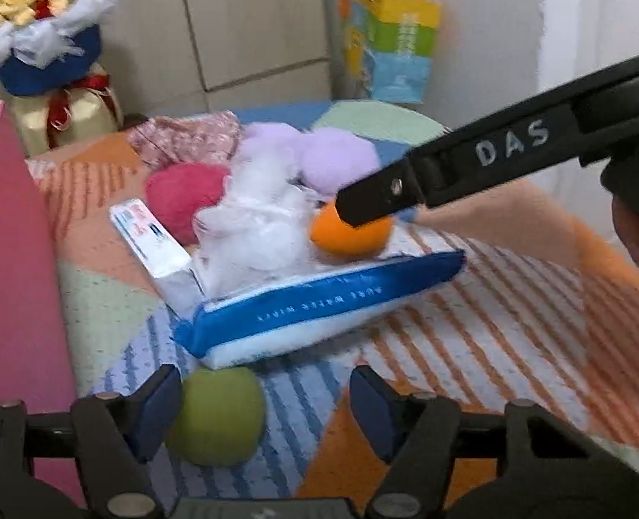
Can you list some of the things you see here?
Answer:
I can see a blue and white packet, a small white box, a green ball-like object, an orange object, a fluffy white bundle and some soft pink and purple items.
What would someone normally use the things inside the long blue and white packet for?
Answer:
They are wipes, normally used for cleaning skin or surfaces.
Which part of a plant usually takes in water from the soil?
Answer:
The roots
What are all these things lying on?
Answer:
A colourful patchwork-patterned cloth
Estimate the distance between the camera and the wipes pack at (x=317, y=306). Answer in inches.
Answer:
7.3
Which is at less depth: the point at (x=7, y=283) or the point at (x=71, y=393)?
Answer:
point at (x=7, y=283)
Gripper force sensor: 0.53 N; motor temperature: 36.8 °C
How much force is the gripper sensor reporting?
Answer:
The gripper force sensor is reporting 0.53 N.
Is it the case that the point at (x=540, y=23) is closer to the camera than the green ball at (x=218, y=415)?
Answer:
no
